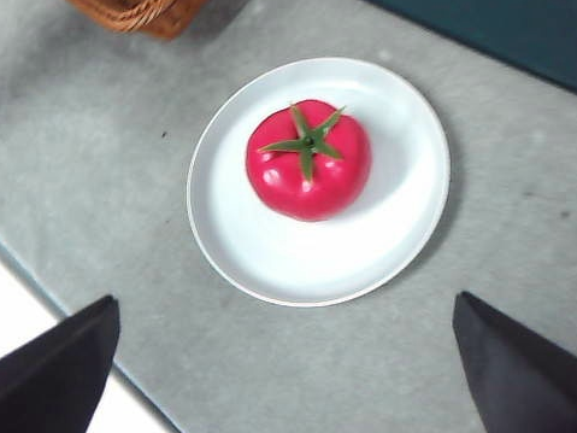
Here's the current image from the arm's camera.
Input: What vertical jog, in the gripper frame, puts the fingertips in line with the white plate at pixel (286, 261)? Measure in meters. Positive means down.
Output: 0.115
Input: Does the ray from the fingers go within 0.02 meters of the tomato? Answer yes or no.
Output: no
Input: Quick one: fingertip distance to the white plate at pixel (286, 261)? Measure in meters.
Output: 0.251
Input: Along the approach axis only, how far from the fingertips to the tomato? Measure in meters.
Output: 0.209
